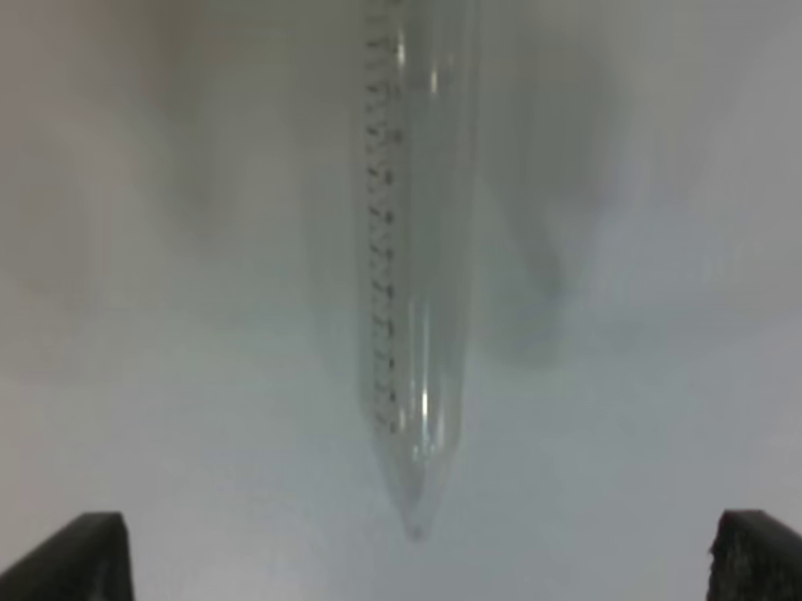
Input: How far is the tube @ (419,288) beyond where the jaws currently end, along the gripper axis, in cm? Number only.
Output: 5.0
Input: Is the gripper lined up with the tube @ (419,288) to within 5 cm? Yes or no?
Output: yes
